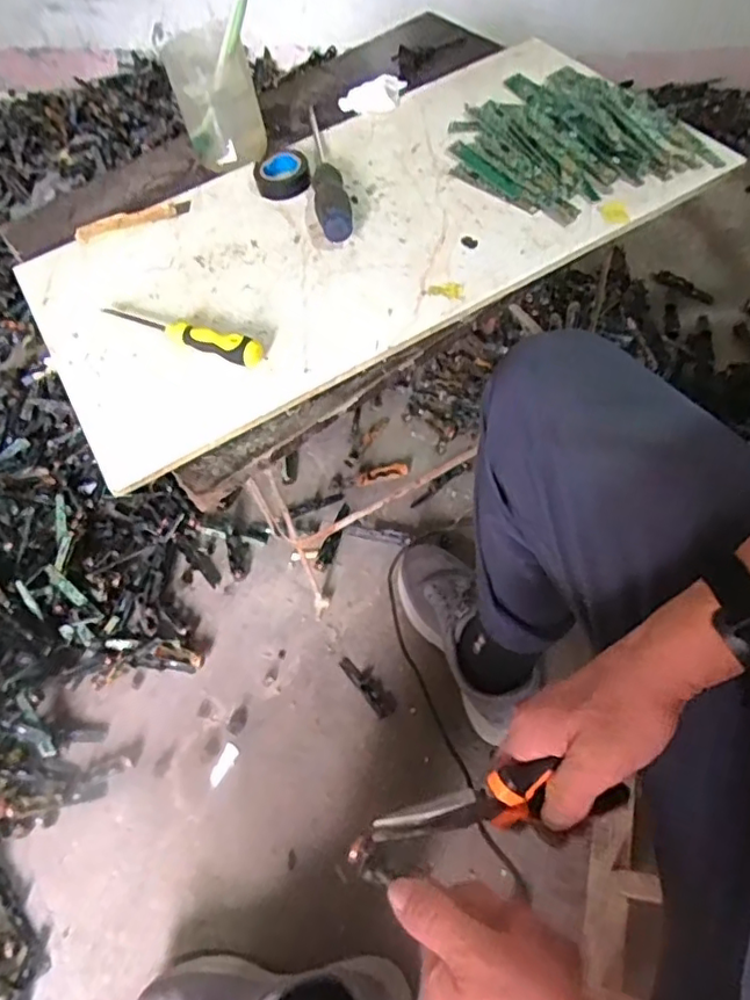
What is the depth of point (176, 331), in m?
0.53
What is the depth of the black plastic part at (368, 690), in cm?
86.3
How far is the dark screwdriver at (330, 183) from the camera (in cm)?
64.9
